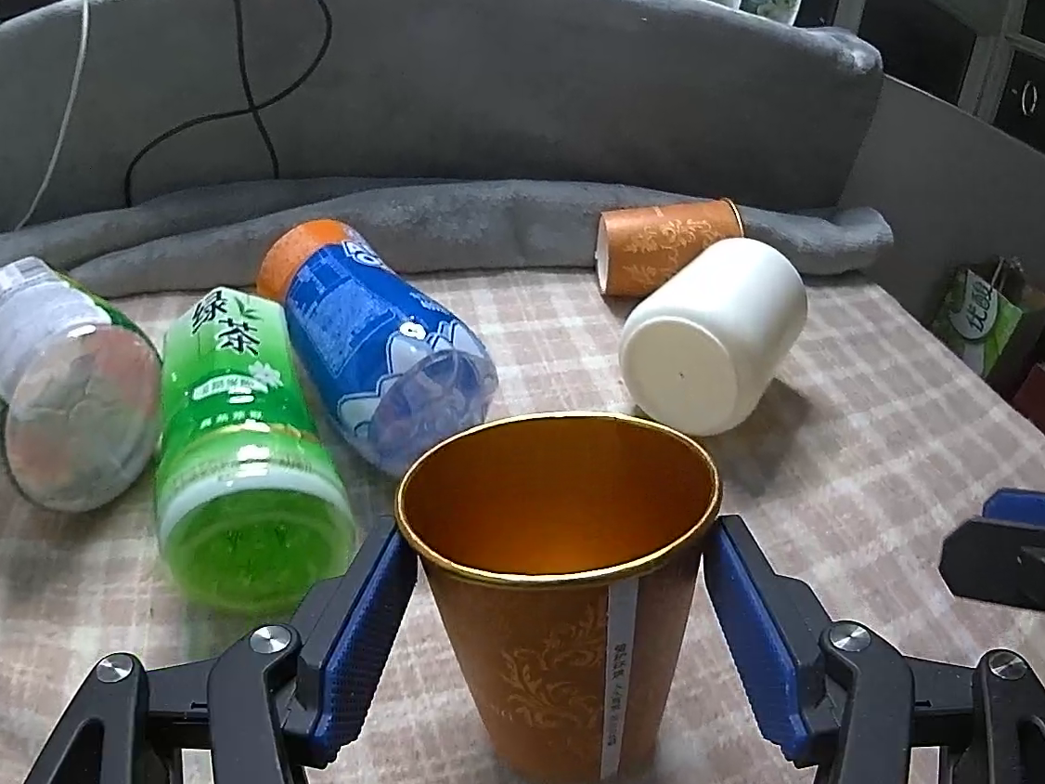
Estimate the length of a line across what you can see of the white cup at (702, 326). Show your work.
Physical span ~ 6.4 cm
Endpoints: (651, 295), (775, 371)
Span in pixels = sqrt((775 - 651)**2 + (371 - 295)**2) = 145 px
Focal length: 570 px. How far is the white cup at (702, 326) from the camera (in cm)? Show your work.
Depth = focal length * physical span / span in pixels = 570 * 6.4 / 145 = 25.2 cm
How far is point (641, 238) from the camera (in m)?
0.32
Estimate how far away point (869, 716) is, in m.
0.06
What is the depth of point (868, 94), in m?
0.41
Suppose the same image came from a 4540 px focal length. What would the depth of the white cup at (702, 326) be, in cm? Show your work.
Depth = focal length * physical span / span in pixels = 4540 * 6.4 / 145 = 200.4 cm
